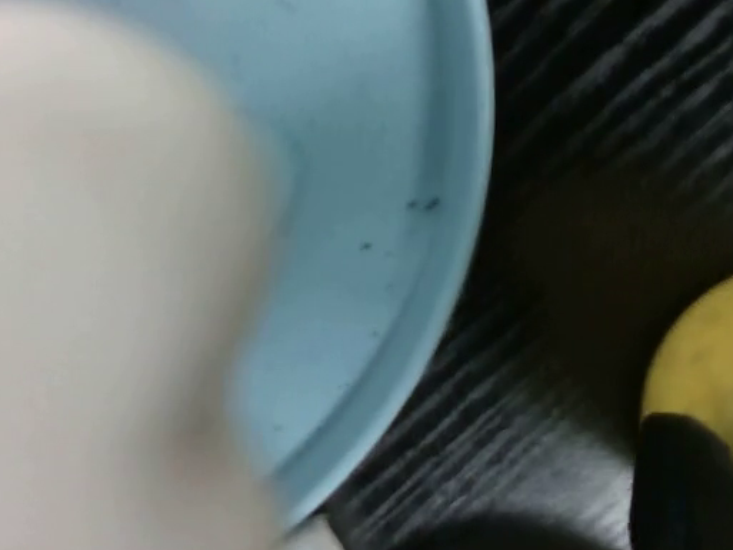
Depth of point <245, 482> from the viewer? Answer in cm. About 14.5 centimeters
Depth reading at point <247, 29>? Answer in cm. About 13.4 centimeters
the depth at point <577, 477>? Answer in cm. About 16.0 centimeters
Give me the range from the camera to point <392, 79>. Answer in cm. About 13.8 centimeters
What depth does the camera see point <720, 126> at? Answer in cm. About 14.9 centimeters
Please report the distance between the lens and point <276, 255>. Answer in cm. About 14.3 centimeters
